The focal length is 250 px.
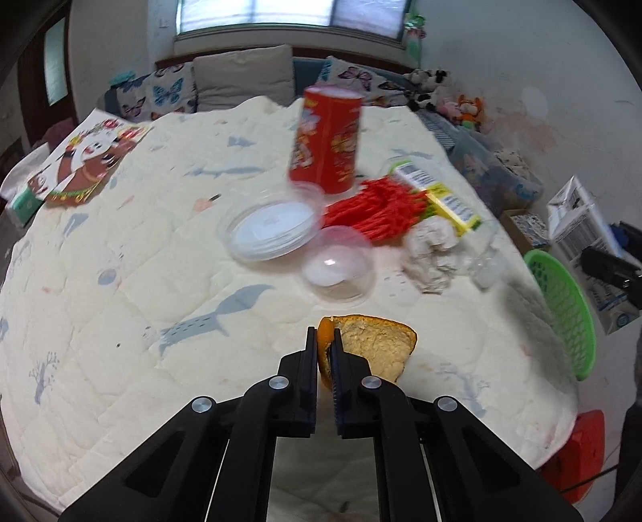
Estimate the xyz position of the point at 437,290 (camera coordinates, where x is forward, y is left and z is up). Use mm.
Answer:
(205, -105, -15)

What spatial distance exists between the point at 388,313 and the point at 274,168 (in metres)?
0.225

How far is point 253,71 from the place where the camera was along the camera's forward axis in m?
1.015

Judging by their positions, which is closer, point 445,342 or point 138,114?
point 445,342

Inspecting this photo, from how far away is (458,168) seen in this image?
37.68 inches

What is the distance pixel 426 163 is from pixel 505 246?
0.197m

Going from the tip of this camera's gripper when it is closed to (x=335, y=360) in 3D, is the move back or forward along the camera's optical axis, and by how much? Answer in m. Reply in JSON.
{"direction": "back", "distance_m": 0.038}

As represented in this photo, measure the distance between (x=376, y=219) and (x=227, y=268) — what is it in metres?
0.134

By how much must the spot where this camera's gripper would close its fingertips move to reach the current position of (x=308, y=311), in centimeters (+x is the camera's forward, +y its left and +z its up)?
(5.1, 0.8, 0.7)

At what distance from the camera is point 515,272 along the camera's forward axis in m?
0.244

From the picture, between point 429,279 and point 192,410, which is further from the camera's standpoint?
point 429,279

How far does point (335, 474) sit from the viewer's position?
0.116 metres

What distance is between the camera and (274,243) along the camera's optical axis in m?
0.190

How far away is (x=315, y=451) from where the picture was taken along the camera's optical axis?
0.406ft

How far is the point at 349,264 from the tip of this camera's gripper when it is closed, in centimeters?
7.2

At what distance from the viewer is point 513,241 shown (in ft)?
2.349

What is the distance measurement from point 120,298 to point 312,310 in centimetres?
16.8

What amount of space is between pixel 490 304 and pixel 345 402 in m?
0.216

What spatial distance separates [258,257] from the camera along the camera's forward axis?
0.631 feet

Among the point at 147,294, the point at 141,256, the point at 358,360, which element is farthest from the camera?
the point at 141,256

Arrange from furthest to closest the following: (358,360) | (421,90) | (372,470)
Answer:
(421,90) → (372,470) → (358,360)

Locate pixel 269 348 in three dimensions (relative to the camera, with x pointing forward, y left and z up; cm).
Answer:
(16.1, 3.4, -5.1)

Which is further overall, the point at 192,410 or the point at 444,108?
the point at 444,108

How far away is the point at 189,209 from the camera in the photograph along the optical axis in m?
0.231

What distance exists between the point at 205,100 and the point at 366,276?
1540 mm

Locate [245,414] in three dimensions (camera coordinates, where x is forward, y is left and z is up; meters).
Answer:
(0.062, 0.022, -0.042)

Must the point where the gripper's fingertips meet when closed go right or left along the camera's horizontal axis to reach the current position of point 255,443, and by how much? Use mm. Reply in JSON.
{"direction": "left", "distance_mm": 16}
